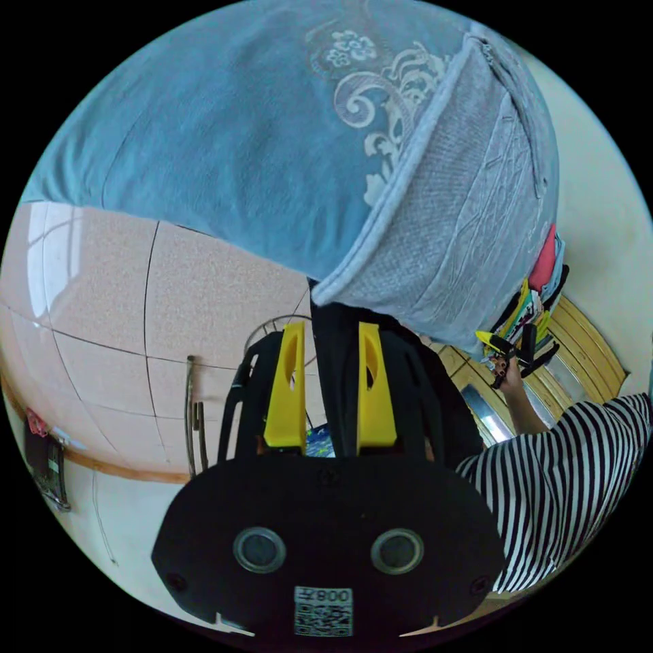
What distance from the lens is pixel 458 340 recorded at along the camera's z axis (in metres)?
0.601
